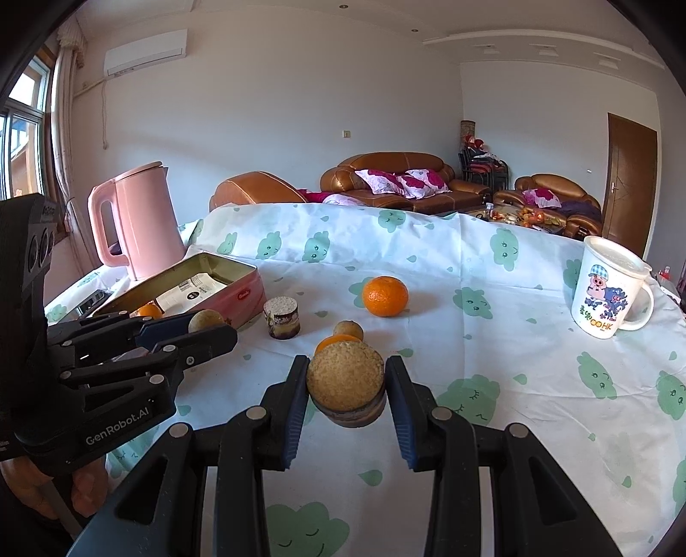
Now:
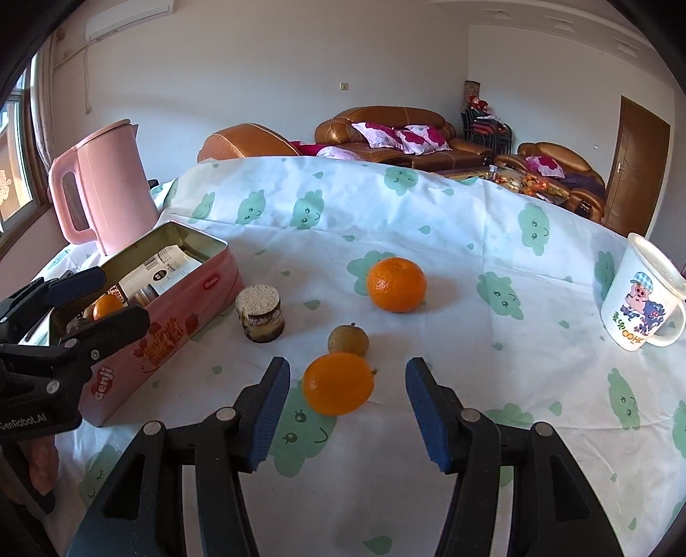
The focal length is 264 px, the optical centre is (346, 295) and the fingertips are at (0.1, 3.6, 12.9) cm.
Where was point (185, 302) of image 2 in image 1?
[222, 309]
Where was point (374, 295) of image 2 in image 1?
[368, 305]
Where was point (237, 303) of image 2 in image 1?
[265, 308]
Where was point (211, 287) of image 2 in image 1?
[243, 298]
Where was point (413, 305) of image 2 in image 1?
[397, 310]
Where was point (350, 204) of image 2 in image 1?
[351, 241]
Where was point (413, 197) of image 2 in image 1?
[401, 233]
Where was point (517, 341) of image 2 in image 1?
[486, 333]
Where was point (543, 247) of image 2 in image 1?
[514, 263]
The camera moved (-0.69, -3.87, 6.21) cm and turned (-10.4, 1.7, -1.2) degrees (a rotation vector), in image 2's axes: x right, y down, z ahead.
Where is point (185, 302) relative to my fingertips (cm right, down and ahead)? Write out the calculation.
In image 1: (222, 309)
Lens distortion: large, but it has little effect on this depth
Without the rotation = (222, 309) rotated by (10.4, -1.7, 1.2) degrees = (211, 258)
Parallax in y = 258 - 302 = -44 px
Pixels from centre = 258 - 295 = -37 px
Depth = (focal length * move down - pixels from centre * move ahead) / parallax = (264 * (-3.87) - (-37) * 6.21) / (-44) = (-1021.68 - (-229.77)) / (-44) = -791.91 / (-44) = 18.0 cm
Right of the camera ~ -12.7 cm
Down from the camera ~ 0.5 cm
Offset = (right, down, depth) - fingertips = (-12.7, 0.5, 18.0) - (0.1, 3.6, 12.9) = (-12.8, -3.1, 5.1) cm
Would the fingertips close on that exact spot? no
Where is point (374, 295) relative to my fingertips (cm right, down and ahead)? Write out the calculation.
In image 1: (368, 305)
Lens distortion: small
Without the rotation = (368, 305) rotated by (10.4, -1.7, 1.2) degrees = (361, 257)
Parallax in y = 257 - 295 = -38 px
Pixels from centre = 257 - 295 = -38 px
Depth = (focal length * move down - pixels from centre * move ahead) / parallax = (264 * (-3.87) - (-38) * 6.21) / (-38) = (-1021.68 - (-235.98)) / (-38) = -785.7 / (-38) = 20.7 cm
Right of the camera = (x - centre x) * depth / focal length = (374 - 346) * 20.7 / 264 = 2.2 cm
Down from the camera = (y - centre y) * depth / focal length = (295 - 295) * 20.7 / 264 = 0.0 cm
Offset = (right, down, depth) - fingertips = (2.2, 0.0, 20.7) - (0.1, 3.6, 12.9) = (2.1, -3.6, 7.8) cm
Would the fingertips close on that exact spot? no
